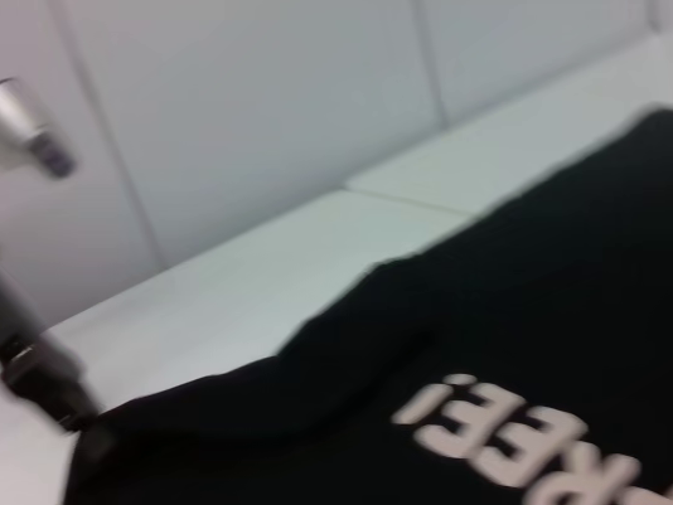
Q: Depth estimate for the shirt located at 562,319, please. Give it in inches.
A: 19.1 inches.
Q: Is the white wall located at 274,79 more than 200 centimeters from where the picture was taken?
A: No.
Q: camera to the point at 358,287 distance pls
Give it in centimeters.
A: 61.8 centimeters.
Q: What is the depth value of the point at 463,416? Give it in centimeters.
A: 42.6 centimeters.
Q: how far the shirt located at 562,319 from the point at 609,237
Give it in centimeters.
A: 11.8 centimeters.
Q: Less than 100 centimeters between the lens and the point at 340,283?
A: Yes.
